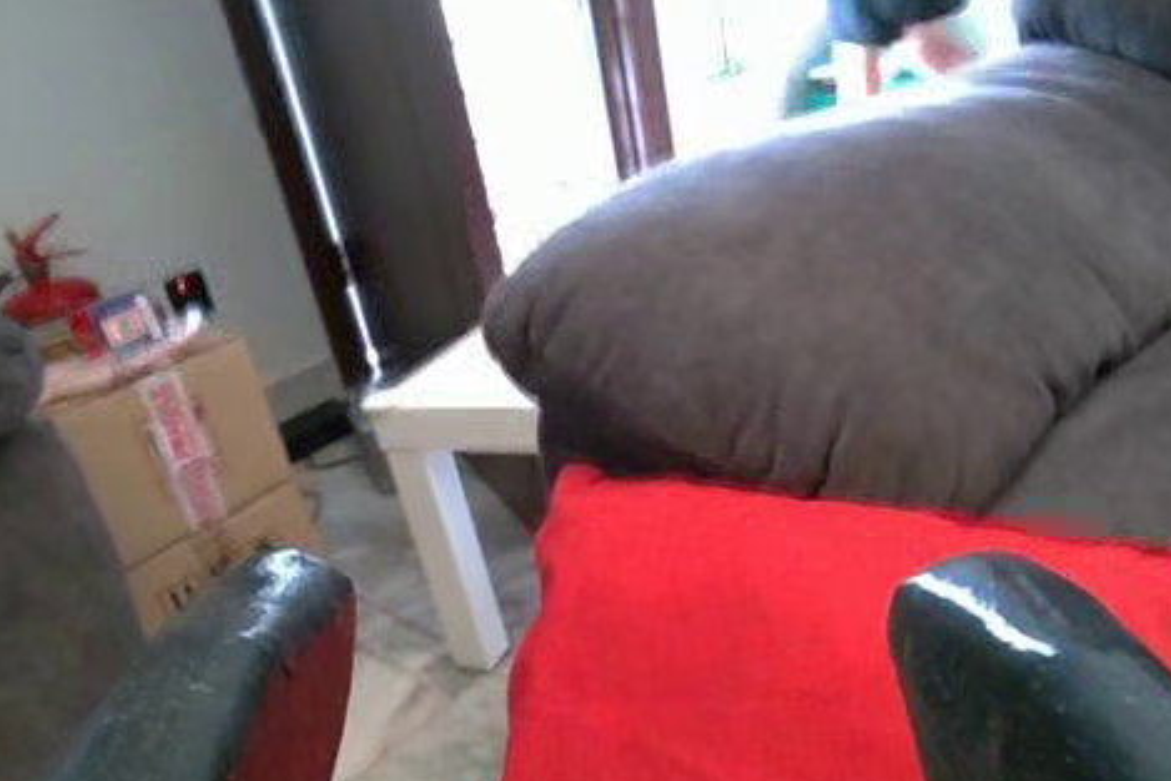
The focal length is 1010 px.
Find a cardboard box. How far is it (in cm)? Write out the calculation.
Location: (178, 447)
Opposite edges: (144, 376), (216, 522)
Apparent size = √((216 − 144)² + (522 − 376)²) = 163 px
True size ≈ 16.8 cm
Distance from the camera = focal length × true size / apparent size = 1010 × 16.8 / 163 = 104.1 cm
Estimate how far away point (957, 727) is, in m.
0.087
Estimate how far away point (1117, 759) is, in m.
0.065
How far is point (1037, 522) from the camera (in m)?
0.459
